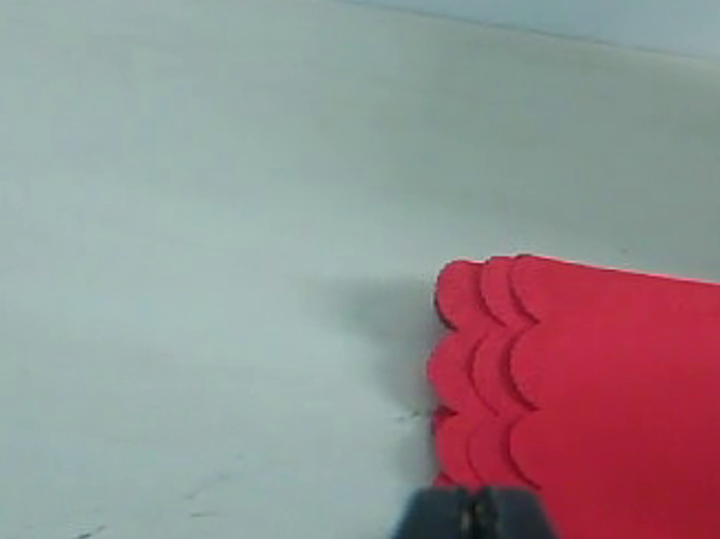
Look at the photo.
Q: How far from the camera would you say pixel (146, 164) is?
A: 493mm B: 291mm
A: A
Q: what's the real distance pixel (146, 164) to pixel (288, 16)
A: 181mm B: 302mm
A: A
Q: How far off is pixel (56, 325) from pixel (533, 202)?
A: 216mm B: 143mm
A: A
Q: does pixel (288, 16) sit closer to the lens than pixel (215, 138) does
A: Yes B: No
A: B
Q: How far is pixel (533, 202) from where the picture was taken?
A: 496mm B: 217mm C: 328mm
A: A
